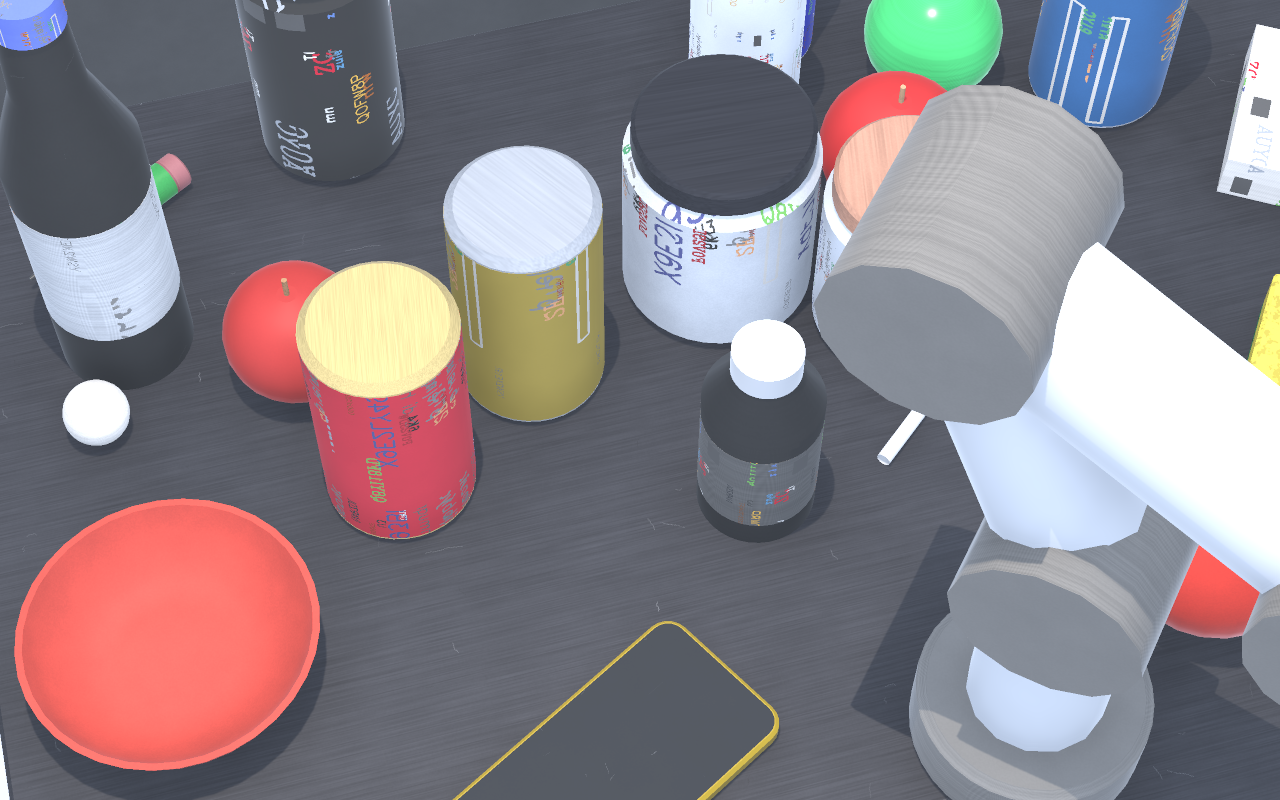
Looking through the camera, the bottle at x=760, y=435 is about 95 centimetres away.
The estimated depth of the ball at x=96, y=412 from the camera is 102 centimetres.
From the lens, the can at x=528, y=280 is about 96 centimetres away.
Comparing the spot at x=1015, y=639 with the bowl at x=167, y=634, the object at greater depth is the bowl at x=167, y=634.
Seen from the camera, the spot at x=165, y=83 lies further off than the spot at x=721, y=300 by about 60 centimetres.
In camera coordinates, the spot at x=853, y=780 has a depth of 96 centimetres.
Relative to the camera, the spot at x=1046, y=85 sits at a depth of 114 centimetres.
